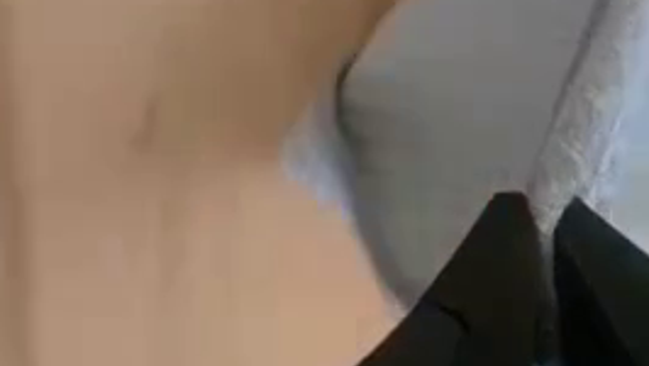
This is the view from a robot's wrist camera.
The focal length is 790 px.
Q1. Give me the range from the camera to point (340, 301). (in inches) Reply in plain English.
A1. Measured from the camera, point (340, 301) is 9 inches away.

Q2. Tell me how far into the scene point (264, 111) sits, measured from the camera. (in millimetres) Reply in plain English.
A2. The depth of point (264, 111) is 218 millimetres.

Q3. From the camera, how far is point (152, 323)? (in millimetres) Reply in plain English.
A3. The depth of point (152, 323) is 213 millimetres.

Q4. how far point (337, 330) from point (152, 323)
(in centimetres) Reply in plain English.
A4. The real-world distance between point (337, 330) and point (152, 323) is approximately 5 centimetres.

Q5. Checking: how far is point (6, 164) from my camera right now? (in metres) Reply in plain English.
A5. The z-distance from the camera to point (6, 164) is 0.20 metres.

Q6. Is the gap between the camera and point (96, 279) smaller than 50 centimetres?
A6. yes

